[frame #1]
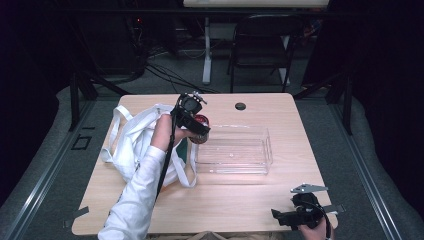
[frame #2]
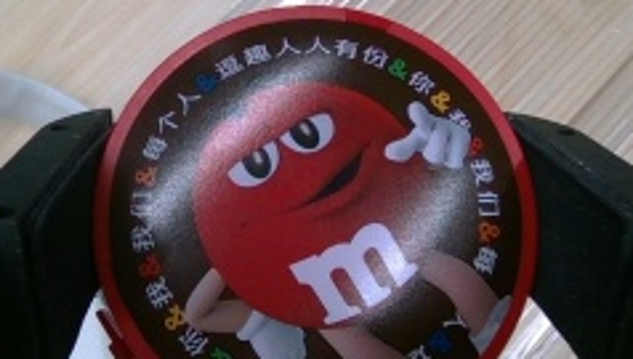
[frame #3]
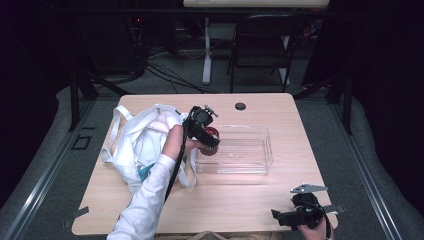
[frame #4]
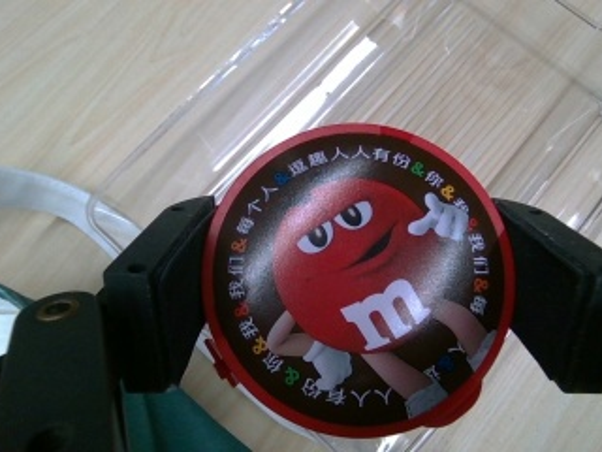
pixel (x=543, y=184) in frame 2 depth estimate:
88 mm.
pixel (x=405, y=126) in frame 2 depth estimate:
83 mm.
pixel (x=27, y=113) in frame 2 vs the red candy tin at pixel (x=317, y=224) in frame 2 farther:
Pixel (x=27, y=113) in frame 2.
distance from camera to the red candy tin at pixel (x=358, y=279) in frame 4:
80 mm.
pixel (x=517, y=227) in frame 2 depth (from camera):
84 mm.
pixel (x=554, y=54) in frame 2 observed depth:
299 mm.
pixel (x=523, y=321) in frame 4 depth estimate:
83 mm.
